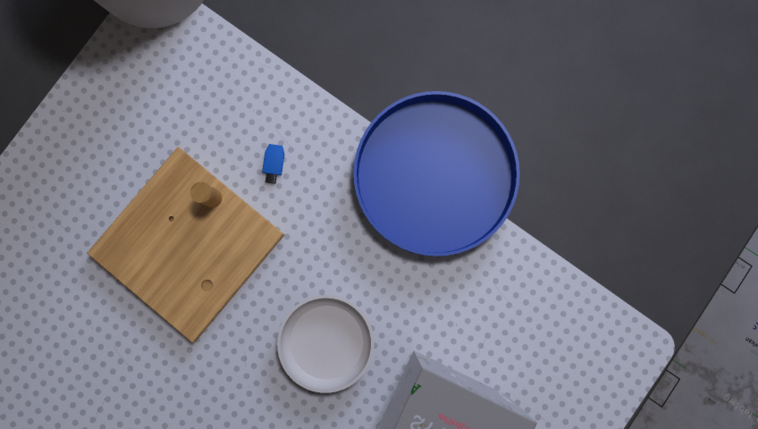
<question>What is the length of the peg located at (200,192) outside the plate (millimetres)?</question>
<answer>37 millimetres</answer>
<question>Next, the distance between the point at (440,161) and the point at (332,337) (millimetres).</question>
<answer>154 millimetres</answer>
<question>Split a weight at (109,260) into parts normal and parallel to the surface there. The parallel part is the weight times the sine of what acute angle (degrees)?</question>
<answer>0°</answer>
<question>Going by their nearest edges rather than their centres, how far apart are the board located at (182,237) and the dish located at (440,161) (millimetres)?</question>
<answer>60 millimetres</answer>
